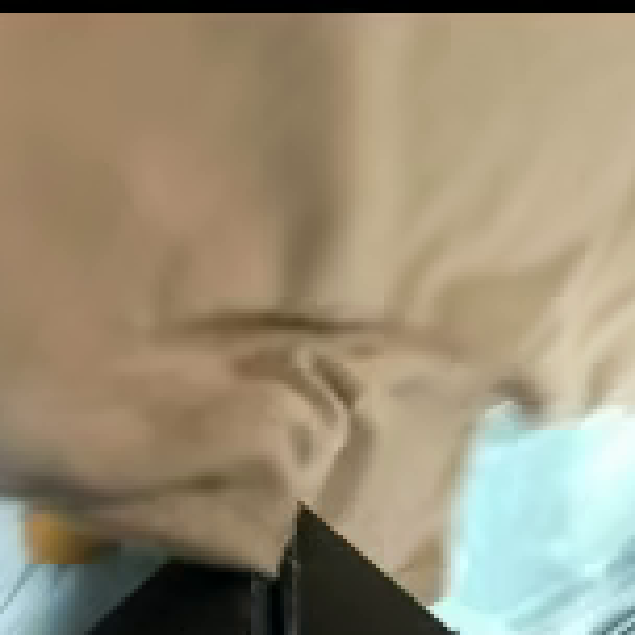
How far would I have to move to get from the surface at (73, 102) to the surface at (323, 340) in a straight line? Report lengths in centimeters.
~9.5 centimeters
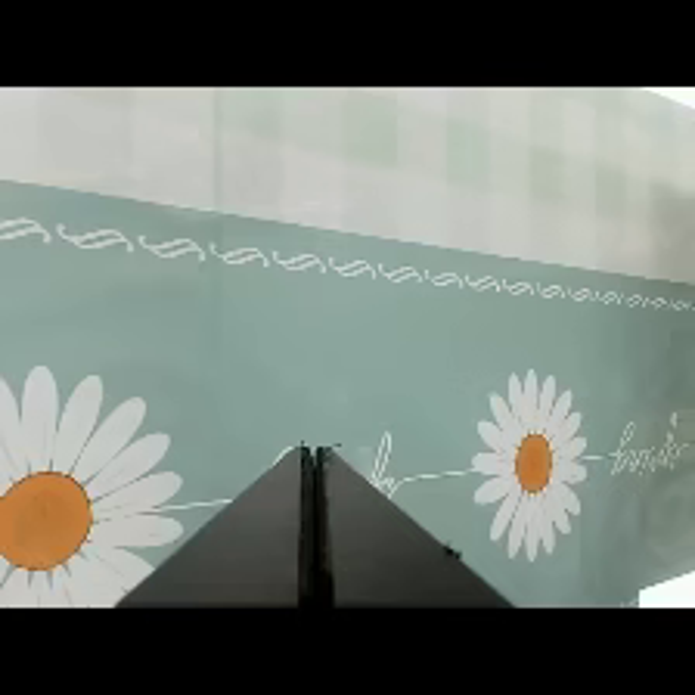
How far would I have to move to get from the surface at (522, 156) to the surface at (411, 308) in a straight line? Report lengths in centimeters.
~14.5 centimeters
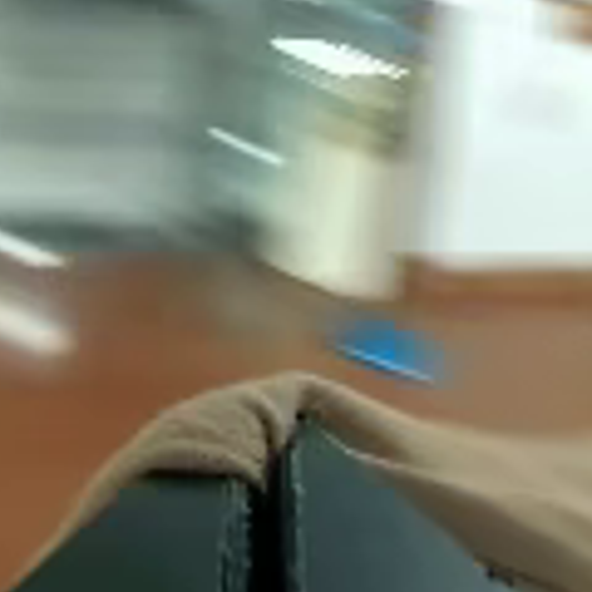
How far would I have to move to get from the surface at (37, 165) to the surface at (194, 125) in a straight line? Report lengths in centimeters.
~11.9 centimeters
